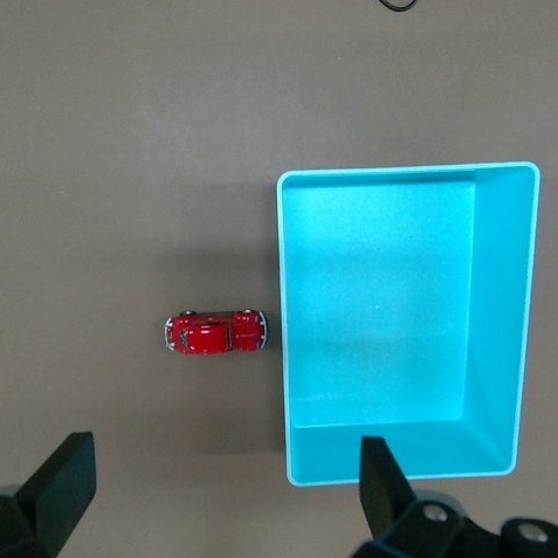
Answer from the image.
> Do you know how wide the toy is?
46 mm
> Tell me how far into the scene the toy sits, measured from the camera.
496 mm
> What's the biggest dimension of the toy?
117 mm
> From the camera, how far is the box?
481 mm
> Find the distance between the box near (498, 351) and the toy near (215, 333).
305 mm
